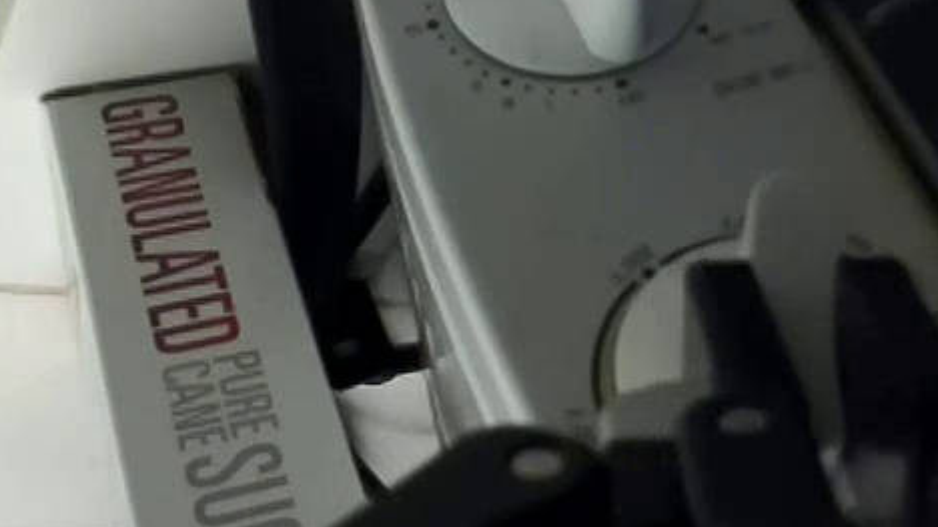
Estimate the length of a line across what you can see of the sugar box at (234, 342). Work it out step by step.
Real span ≈ 3.8 cm
Edges: (99, 368), (308, 328)
Span in pixels = √((308 - 99)² + (368 - 328)²) = 213 px
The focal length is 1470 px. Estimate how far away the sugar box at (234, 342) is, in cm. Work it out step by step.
Depth = focal length × real span / span in pixels = 1470 × 3.8 / 213 = 26.2 cm
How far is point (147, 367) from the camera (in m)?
0.264
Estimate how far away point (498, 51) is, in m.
0.228
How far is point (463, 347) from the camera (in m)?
0.201
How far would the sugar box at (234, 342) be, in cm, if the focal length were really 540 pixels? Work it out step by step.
Depth = focal length × real span / span in pixels = 540 × 3.8 / 213 = 9.6 cm
